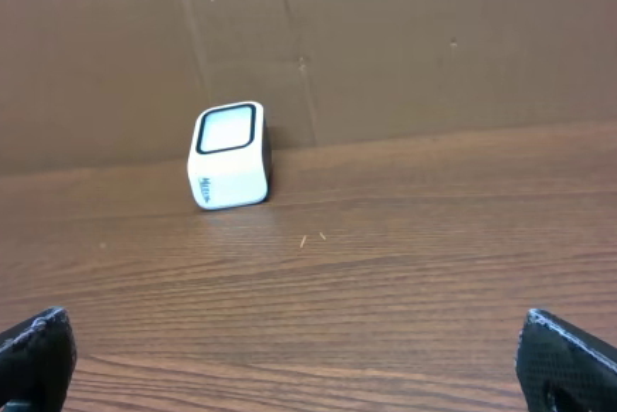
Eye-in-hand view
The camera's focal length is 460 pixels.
the small pale fleck at x=303, y=241 lateral position vs fingertips - Right by 0.8 centimetres
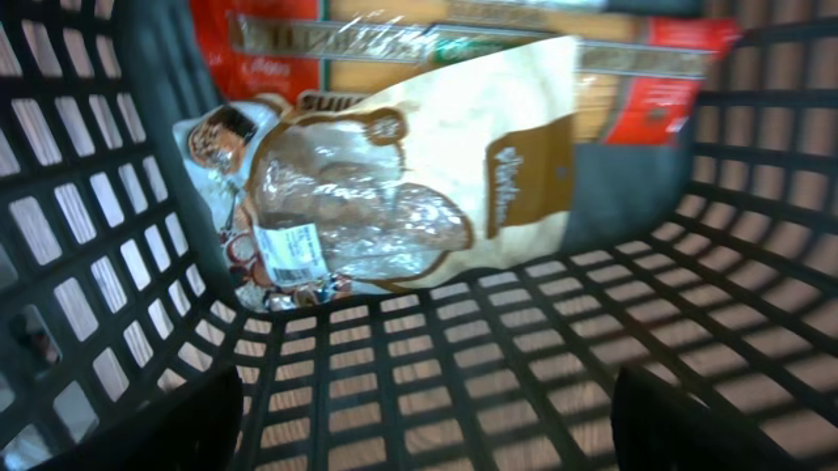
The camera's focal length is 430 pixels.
the red packet at x=255, y=30 lateral position vs fingertips - Left by 8.3 centimetres
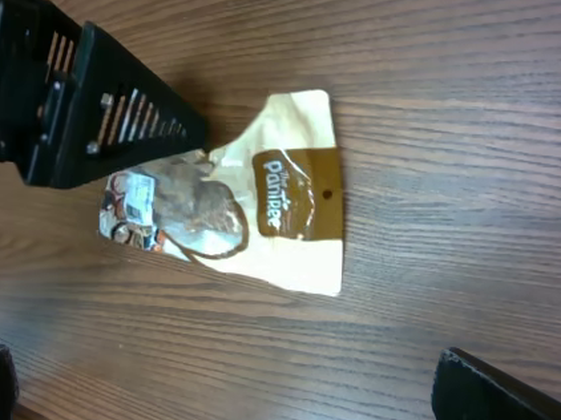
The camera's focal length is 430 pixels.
the pouch at x=266, y=201 lateral position vs fingertips - Right by 3.2 centimetres
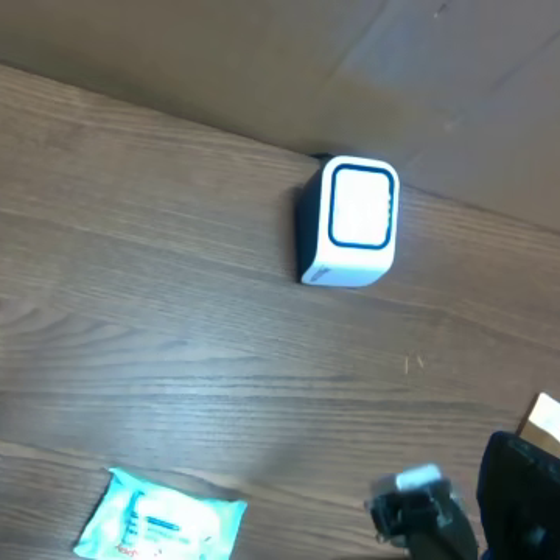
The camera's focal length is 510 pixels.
the teal packet at x=159, y=518 lateral position vs fingertips - Left by 4.3 centimetres
